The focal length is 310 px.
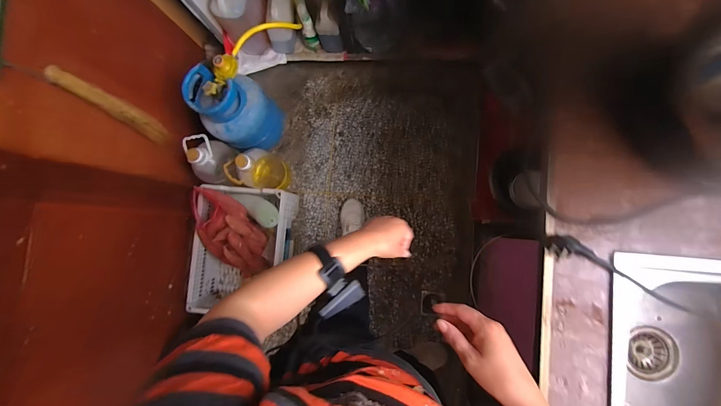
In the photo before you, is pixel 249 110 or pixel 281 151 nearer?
pixel 249 110

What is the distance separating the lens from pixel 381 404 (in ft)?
0.898

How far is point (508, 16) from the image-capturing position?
3.148ft

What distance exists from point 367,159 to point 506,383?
1.065 metres

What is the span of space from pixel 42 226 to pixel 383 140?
107.4 cm

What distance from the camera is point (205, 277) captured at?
1.206 metres

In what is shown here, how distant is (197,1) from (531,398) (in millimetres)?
1329

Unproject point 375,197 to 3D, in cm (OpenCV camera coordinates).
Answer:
(6.2, -2.4, 129.7)

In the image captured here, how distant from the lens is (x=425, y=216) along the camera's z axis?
1.266 m

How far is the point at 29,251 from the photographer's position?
677mm

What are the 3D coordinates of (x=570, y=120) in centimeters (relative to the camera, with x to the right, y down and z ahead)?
(35.3, -13.8, 51.7)

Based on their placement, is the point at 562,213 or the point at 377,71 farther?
the point at 377,71

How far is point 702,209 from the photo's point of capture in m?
0.491

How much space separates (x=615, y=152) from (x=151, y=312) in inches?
51.43

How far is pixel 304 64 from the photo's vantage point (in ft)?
4.368

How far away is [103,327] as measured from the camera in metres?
0.869

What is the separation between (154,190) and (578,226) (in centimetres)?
116.2

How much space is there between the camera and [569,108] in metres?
0.517

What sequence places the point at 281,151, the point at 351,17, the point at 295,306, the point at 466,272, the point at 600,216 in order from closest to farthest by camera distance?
1. the point at 295,306
2. the point at 600,216
3. the point at 351,17
4. the point at 466,272
5. the point at 281,151

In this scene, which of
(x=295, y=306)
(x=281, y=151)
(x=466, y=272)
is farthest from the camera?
(x=281, y=151)

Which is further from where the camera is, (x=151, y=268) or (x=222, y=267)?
(x=222, y=267)

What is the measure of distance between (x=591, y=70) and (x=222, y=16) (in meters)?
1.080

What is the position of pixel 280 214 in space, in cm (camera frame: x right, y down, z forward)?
(-29.5, 4.3, 113.8)
